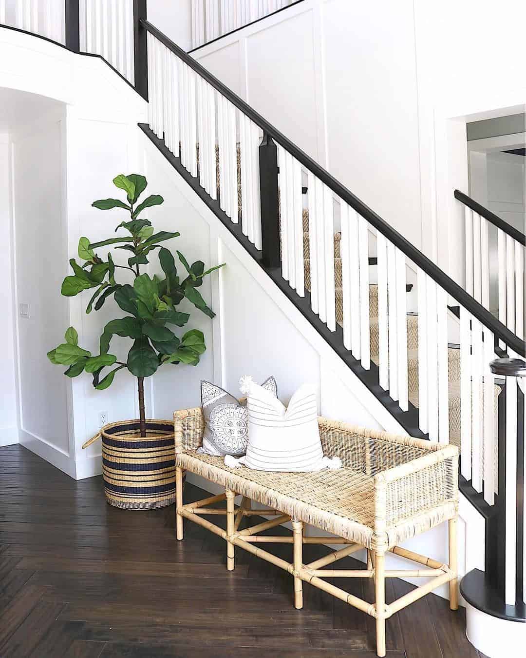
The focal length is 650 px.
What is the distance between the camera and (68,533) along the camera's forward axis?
10.9ft

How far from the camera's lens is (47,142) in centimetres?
424

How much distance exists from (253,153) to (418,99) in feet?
4.04

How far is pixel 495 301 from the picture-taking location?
5.55 m

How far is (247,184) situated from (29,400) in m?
2.47

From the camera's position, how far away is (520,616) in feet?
7.13

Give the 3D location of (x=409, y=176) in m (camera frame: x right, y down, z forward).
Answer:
(0.93, -0.96, 4.09)

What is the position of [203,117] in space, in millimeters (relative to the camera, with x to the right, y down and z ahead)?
(-351, -1254, 3850)

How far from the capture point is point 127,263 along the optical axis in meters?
4.29

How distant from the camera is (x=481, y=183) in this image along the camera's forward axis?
4.52 meters

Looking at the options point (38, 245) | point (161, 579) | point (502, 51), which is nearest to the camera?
point (161, 579)

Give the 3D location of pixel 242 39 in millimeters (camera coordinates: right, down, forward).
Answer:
(-160, -2286, 5129)

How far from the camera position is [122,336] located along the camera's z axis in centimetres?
395

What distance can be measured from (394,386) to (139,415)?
2031 mm

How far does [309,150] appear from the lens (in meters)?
4.68

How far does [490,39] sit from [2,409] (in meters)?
4.15

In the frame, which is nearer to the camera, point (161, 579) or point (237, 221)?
point (161, 579)

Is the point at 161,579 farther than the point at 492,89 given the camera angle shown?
No

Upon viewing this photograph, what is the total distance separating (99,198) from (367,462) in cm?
246

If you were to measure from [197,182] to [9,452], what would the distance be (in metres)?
2.45

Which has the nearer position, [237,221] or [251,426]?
[251,426]

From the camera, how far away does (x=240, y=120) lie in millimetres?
3564

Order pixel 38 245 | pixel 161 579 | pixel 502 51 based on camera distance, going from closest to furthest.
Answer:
pixel 161 579, pixel 502 51, pixel 38 245
